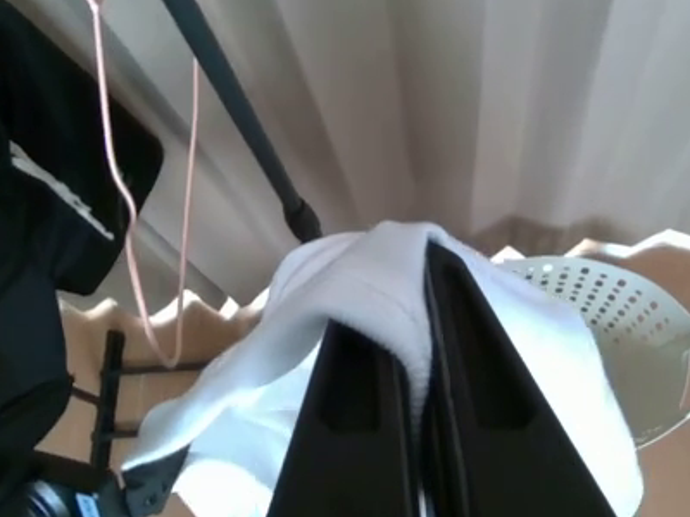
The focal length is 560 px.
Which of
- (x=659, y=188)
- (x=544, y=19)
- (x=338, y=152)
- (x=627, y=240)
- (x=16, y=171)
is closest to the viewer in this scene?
(x=16, y=171)

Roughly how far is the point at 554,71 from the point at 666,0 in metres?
0.166

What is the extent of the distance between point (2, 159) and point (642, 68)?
840 millimetres

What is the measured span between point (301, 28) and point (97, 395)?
1151 mm

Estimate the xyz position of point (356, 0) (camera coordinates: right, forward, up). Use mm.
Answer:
(15, 746, 338)

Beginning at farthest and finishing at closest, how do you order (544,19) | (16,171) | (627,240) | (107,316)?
(107,316) > (627,240) > (544,19) > (16,171)

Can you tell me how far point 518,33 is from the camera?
0.770 metres

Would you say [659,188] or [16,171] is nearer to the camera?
[16,171]

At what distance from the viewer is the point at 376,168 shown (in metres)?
1.042

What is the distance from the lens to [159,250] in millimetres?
1193

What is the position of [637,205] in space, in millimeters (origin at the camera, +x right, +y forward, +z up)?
(638, 1203, 114)

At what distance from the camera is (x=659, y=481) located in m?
1.163

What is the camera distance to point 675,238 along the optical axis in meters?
1.383

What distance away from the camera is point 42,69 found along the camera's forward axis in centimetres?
68.3

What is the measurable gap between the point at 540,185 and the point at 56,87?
2.813ft

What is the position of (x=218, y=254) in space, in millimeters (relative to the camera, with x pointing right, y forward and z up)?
(-284, 1272, 9)

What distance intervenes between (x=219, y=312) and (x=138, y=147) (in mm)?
723

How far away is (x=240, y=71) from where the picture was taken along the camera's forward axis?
0.814 meters

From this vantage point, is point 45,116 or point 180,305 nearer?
point 45,116

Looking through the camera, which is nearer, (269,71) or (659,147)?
(269,71)

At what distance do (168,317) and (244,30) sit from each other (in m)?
1.005

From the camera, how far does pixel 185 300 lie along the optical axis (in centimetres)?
157.6

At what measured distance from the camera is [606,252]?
1.417 meters
